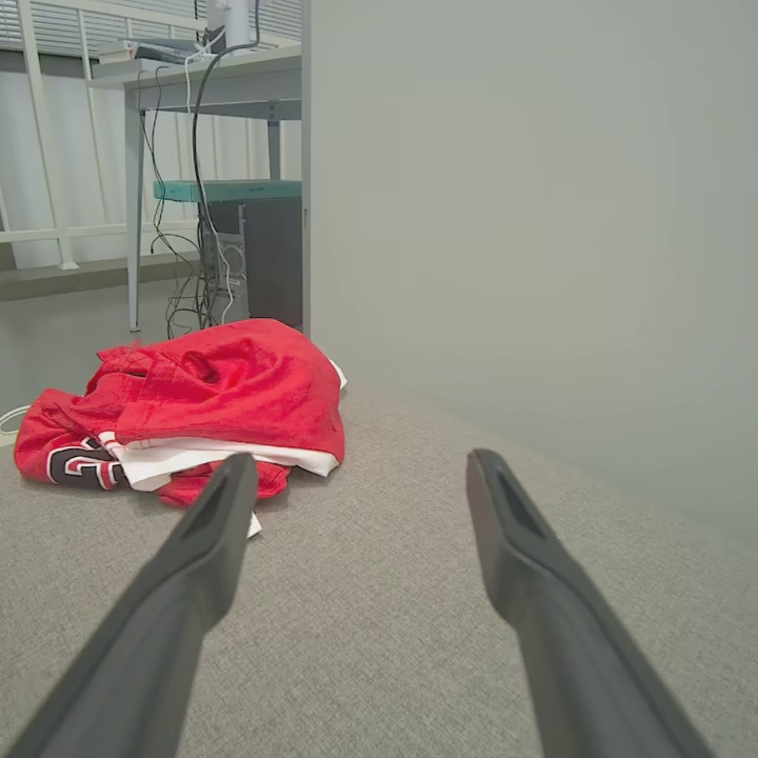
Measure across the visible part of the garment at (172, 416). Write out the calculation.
Actual size ≈ 23.9 cm
Edges: (19, 432), (338, 400)
Apparent size = sqrt((338 - 19)^2 + (432 - 400)^2) = 321 px
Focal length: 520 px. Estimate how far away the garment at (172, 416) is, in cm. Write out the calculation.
Distance = focal length * actual size / apparent size = 520 * 23.9 / 321 = 38.7 cm
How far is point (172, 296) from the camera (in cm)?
246.5
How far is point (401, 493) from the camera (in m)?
0.373
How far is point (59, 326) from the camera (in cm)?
207.6
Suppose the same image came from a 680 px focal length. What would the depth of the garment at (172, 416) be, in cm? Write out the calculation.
Distance = focal length * actual size / apparent size = 680 * 23.9 / 321 = 50.6 cm
